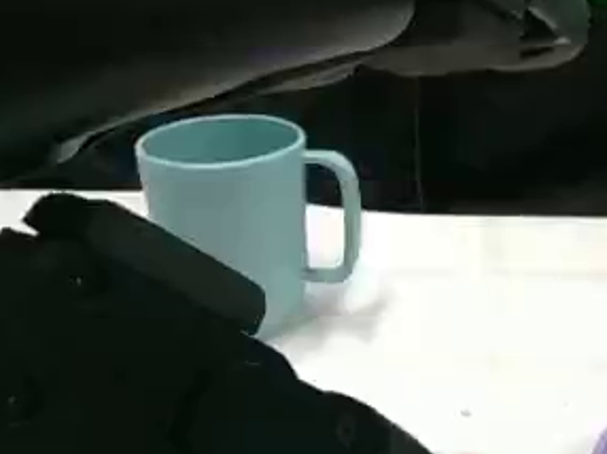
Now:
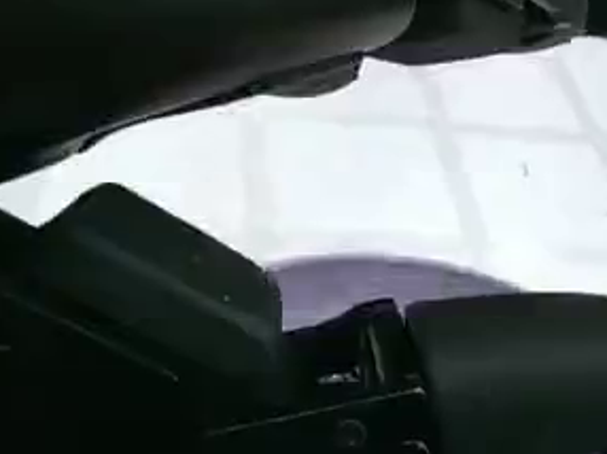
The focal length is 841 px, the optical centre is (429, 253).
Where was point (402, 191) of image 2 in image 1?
out of view
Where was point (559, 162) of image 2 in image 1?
out of view
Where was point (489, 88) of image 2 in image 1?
out of view
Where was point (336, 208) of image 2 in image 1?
out of view
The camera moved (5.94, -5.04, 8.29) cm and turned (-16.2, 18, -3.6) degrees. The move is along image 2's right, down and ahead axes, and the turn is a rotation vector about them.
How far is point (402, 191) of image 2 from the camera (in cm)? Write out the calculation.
Same point in image 1: out of view, so can't triangulate
Estimated depth ≈ 37.4 cm
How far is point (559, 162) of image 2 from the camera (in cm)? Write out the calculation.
Same point in image 1: out of view, so can't triangulate
Estimated depth ≈ 42.2 cm
